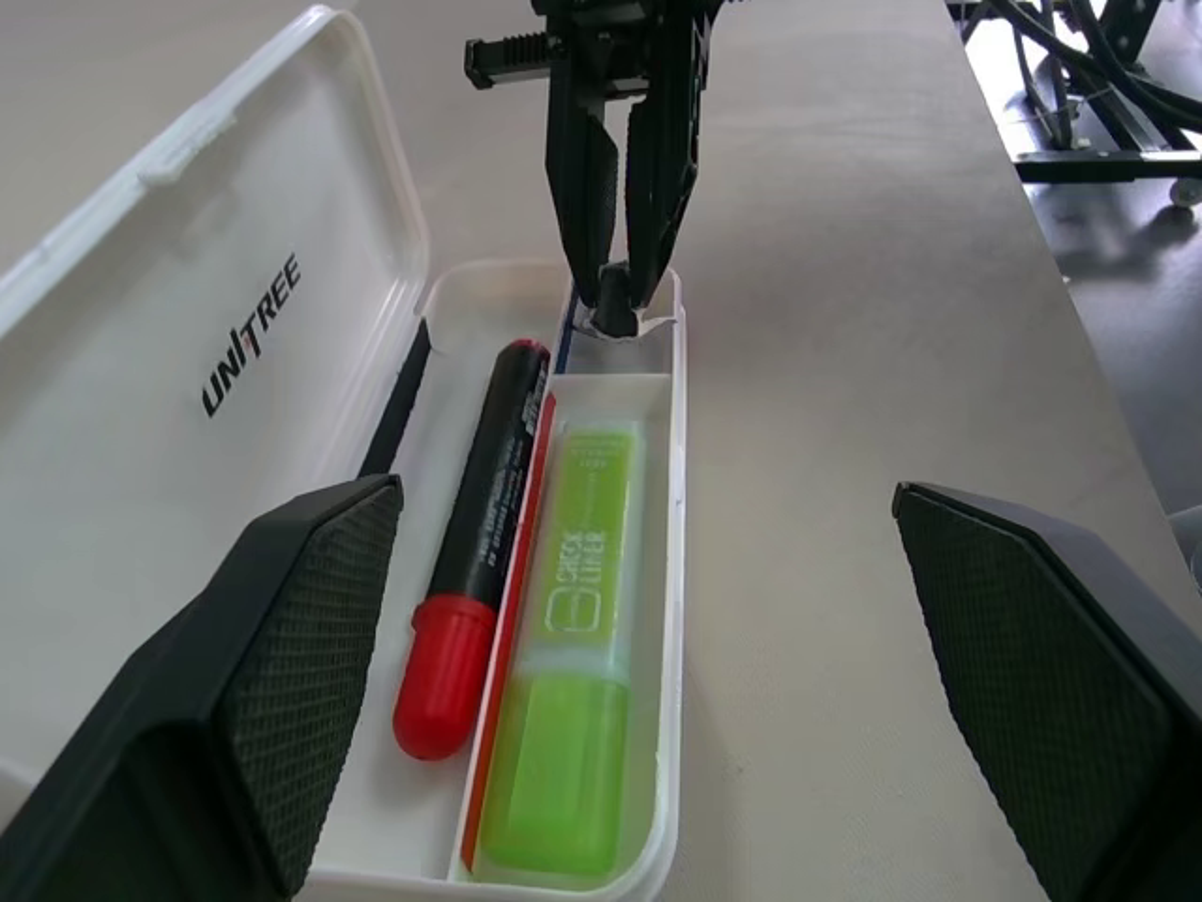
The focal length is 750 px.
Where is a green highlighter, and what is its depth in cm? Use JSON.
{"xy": [553, 797], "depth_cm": 13.1}
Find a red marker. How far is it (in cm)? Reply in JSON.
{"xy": [436, 713], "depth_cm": 13.8}
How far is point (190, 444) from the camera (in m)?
0.138
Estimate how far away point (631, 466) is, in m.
0.182
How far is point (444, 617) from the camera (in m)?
0.151
